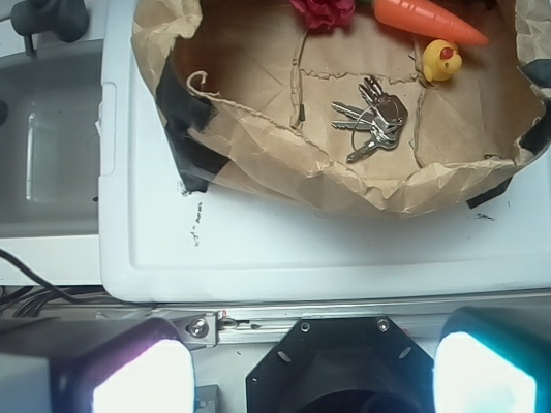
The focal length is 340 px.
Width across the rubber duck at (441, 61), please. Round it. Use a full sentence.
A gripper closing on the rubber duck at (441, 61) needs an opening of about 3 cm.

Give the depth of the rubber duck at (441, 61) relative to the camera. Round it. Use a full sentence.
The range from the camera to the rubber duck at (441, 61) is 26 cm.

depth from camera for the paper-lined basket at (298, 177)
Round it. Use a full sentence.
The depth of the paper-lined basket at (298, 177) is 16 cm.

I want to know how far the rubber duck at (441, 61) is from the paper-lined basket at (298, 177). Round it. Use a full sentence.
Measured in 3D, the distance from the rubber duck at (441, 61) to the paper-lined basket at (298, 177) is 18 cm.

